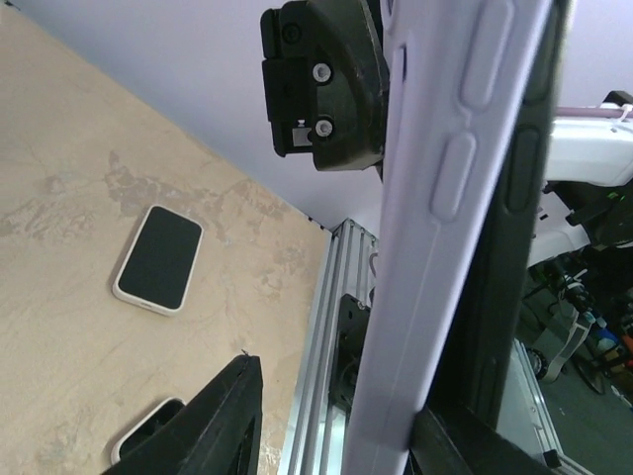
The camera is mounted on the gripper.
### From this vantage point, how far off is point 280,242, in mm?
About 636 mm

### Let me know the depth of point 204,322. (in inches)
About 17.7 in

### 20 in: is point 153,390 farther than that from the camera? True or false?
False

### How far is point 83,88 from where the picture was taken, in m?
About 0.572 m

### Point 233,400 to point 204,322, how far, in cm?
About 40.1 cm

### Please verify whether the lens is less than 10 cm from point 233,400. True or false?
True

